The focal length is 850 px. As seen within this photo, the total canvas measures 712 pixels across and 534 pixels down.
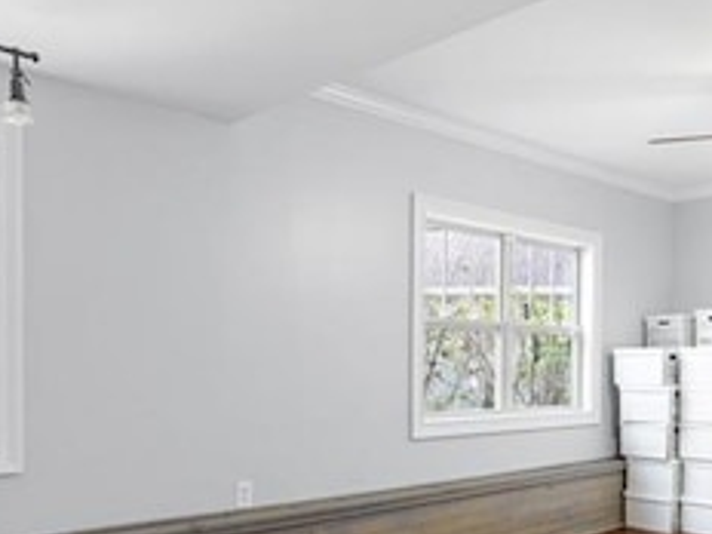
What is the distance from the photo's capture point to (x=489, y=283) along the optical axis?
5519 millimetres

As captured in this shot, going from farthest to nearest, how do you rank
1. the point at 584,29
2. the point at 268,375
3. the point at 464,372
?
1. the point at 464,372
2. the point at 268,375
3. the point at 584,29

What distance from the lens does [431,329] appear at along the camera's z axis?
5.17 m

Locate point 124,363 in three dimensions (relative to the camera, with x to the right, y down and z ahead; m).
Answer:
(-0.96, 0.44, 3.90)

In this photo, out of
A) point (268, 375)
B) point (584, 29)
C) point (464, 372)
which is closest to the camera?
point (584, 29)

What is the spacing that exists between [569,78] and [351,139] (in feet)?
4.04

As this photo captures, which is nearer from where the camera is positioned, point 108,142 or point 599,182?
point 108,142

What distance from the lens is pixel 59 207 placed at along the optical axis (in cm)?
382

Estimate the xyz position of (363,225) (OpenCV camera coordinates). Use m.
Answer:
(0.08, -0.21, 4.81)

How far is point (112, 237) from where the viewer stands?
155 inches

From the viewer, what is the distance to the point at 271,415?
14.1ft

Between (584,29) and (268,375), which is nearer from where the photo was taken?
(584,29)

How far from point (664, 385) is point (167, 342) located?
139 inches

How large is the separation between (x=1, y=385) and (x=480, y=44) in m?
2.46

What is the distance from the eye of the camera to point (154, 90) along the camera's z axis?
3911mm

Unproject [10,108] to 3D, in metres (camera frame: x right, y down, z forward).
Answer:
(-1.04, -0.47, 3.03)

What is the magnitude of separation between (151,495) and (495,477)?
7.21 feet

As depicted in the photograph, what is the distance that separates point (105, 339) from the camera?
387 cm

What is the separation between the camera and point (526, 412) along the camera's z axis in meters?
5.49

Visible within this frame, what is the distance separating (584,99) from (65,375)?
2901 mm

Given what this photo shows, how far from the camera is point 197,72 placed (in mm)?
3655

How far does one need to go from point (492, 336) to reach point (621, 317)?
4.47ft

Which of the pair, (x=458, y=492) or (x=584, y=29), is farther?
(x=458, y=492)
